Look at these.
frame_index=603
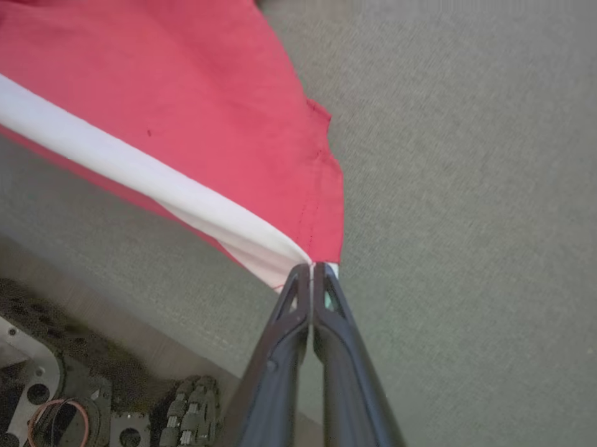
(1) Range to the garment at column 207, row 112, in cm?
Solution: ~19.8 centimetres
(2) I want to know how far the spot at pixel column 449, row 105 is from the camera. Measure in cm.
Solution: ~22.6 centimetres
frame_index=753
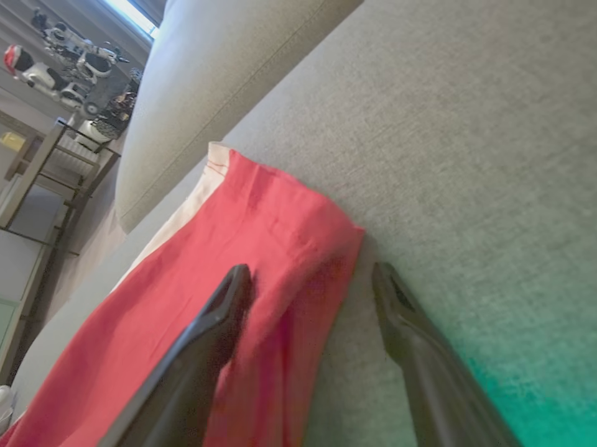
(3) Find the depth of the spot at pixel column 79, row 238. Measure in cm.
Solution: ~220.3 centimetres
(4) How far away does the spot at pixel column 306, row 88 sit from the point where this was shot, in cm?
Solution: ~20.1 centimetres
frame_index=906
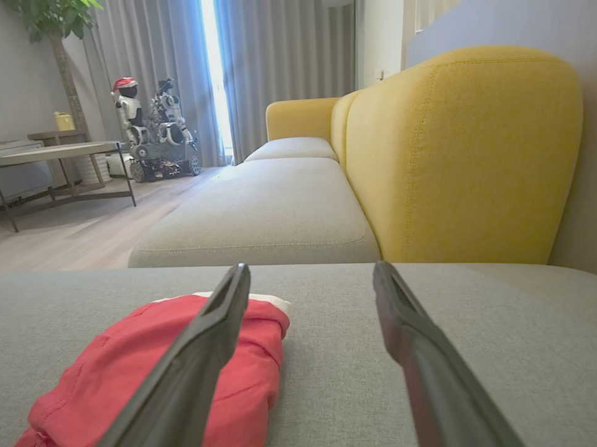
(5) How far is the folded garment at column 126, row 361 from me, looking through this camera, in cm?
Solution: ~22.1 centimetres
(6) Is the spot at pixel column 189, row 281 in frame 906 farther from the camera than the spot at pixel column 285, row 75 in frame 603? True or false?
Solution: true
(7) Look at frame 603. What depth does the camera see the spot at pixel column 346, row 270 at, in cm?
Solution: ~20.6 centimetres
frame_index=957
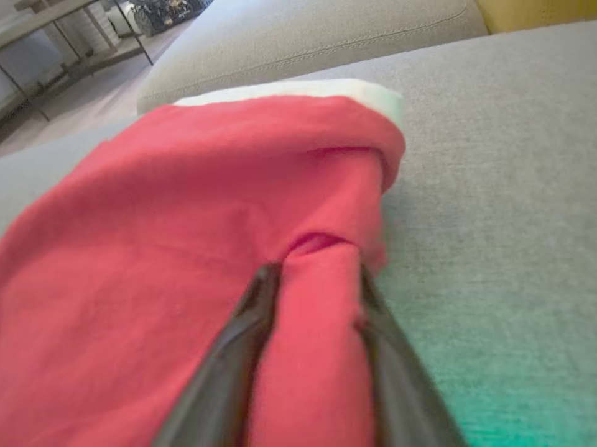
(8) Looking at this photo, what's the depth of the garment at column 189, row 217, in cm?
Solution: ~10.7 centimetres
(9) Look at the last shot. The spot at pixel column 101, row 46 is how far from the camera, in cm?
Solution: ~271.7 centimetres
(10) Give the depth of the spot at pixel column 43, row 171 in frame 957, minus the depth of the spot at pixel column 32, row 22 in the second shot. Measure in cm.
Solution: -235.9 centimetres
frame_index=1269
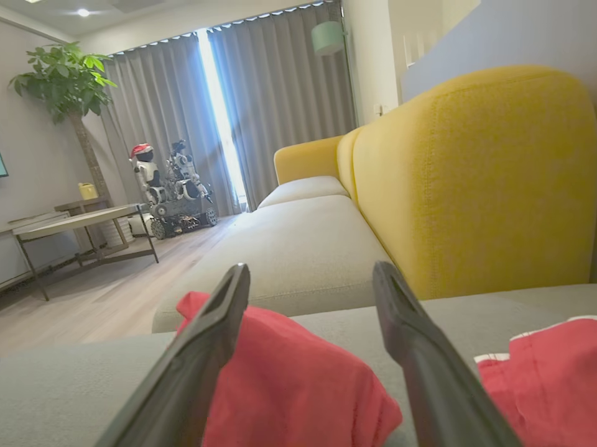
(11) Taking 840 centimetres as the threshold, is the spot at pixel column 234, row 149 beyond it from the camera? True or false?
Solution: false
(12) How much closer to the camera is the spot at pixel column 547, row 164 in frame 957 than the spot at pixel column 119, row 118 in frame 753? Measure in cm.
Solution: 278.3 centimetres
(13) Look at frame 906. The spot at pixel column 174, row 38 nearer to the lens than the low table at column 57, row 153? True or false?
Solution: false
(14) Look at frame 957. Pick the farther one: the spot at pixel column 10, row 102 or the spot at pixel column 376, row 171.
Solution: the spot at pixel column 10, row 102
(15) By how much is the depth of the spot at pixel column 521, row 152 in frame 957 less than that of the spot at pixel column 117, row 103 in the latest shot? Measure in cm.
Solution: 365.3 centimetres
